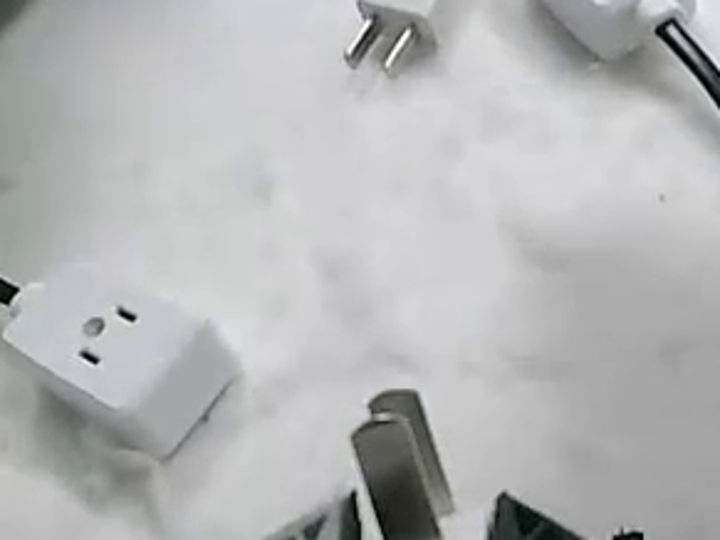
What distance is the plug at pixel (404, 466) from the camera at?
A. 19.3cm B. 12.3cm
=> B
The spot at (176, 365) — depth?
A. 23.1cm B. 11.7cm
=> A
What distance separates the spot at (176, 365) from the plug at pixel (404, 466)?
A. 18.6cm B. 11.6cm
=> B
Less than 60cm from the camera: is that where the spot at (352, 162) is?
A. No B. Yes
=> B
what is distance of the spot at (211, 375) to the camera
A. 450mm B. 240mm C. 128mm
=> B
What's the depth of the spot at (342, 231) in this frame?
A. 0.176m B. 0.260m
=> B
